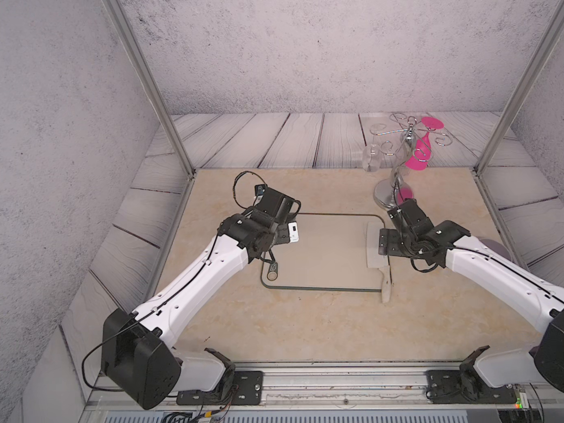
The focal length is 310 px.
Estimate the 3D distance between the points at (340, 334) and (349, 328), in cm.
3.0
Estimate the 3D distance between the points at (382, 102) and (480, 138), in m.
0.43
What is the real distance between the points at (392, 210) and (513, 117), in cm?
71.3
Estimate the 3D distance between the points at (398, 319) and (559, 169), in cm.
62.4
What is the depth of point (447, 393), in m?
0.73
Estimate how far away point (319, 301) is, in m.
0.90
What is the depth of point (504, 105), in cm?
105.2
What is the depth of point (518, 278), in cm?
48.1
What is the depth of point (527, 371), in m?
0.52
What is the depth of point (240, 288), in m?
0.92
